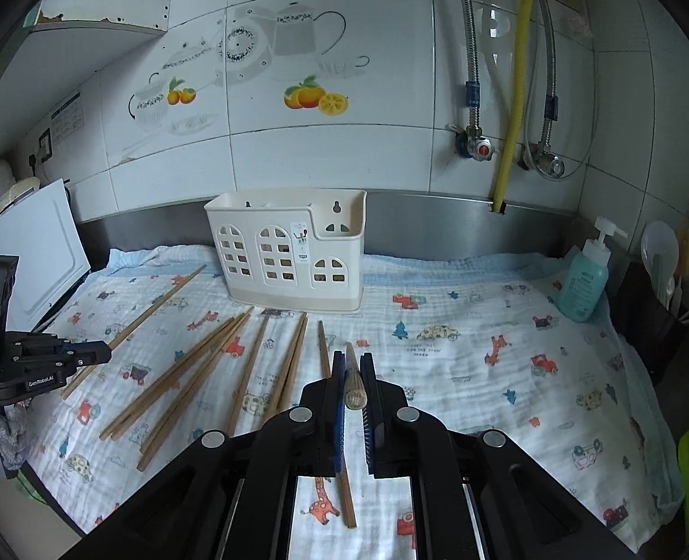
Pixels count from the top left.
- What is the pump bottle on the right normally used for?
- It is normally used to dispense liquid, such as soap.
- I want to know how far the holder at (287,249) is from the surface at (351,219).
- 8.8 centimeters.
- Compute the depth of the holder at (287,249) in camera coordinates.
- 31.5 centimeters.
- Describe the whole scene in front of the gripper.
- A black robot gripper holds a thin wooden stick above a counter covered with a printed cloth, where more sticks are lying. A cream plastic basket stands near the back wall, with a pump bottle to the right and another robot arm at the left edge. The wall behind is tiled and has pipes and hoses running down it.
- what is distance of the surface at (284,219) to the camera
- 29.2 centimeters.
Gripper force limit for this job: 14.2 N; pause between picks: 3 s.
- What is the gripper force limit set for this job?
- 14.2 N
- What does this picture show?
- A robot gripper is holding a wooden stick over a cloth-covered kitchen counter with more sticks and a plastic basket on it.
